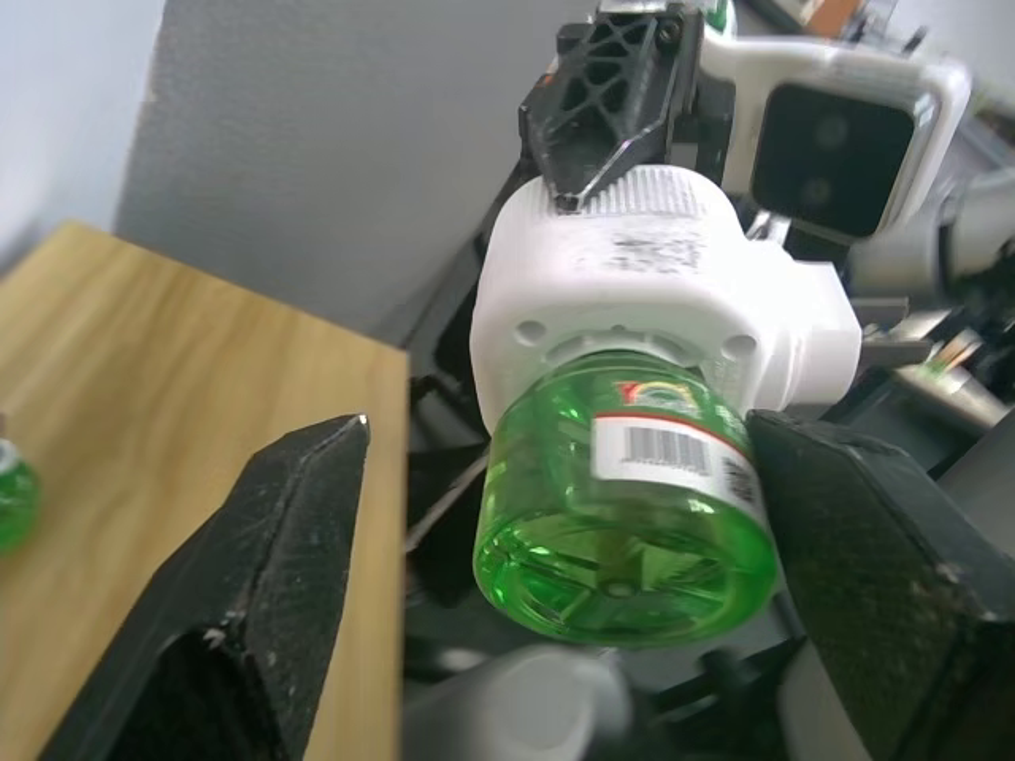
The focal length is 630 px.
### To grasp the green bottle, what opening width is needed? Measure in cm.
4.0

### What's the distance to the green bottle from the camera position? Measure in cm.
8.1

